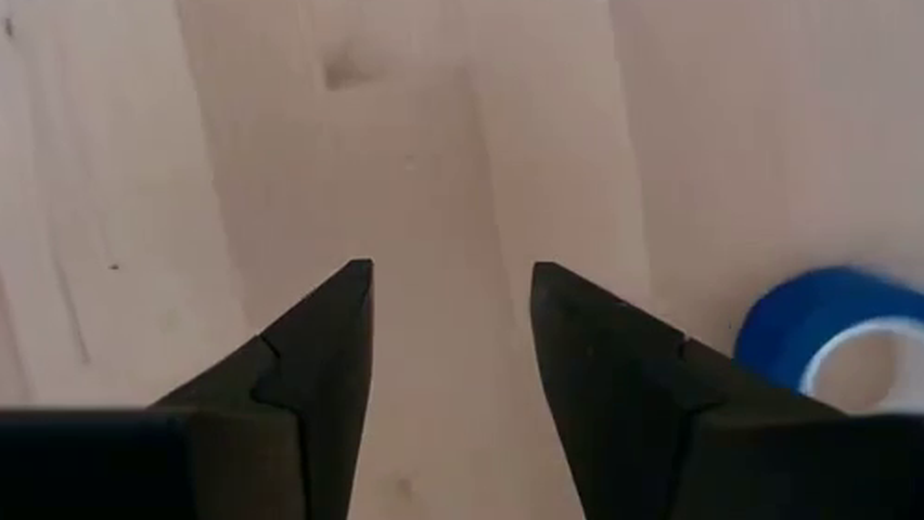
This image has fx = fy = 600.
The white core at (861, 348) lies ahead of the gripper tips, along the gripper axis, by 0.063 meters.
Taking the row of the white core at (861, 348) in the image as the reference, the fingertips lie above it.
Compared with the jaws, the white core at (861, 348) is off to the right.
